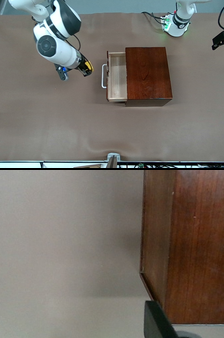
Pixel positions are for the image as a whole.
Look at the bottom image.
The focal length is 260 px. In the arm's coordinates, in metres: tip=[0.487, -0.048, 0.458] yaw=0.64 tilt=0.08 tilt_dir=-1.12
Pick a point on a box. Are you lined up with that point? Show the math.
Box: pixel (222, 213)
Going straight down, the gripper lands at: (82, 210)
Gap right in the image: about 0.223 m
Gap up in the image: about 0.022 m
Image right, in the arm's axes = (cos(yaw), sin(yaw)) = (cos(0.64), sin(0.64)) = (0.802, 0.597)
Image up, in the arm's axes = (-sin(yaw), cos(yaw)) = (-0.597, 0.802)
Move = gap right * image right + gap up * image up = 0.223 * (0.802, 0.597) + 0.022 * (-0.597, 0.802) = (0.166, 0.151) m
New position = tip + move = (0.487, -0.048) + (0.166, 0.151) = (0.653, 0.103) m
Length of the move = sqrt(0.166^2 + 0.151^2) = 0.224 m
Lined up (within 0.02 m)? 0.224 >= 0.02, so no
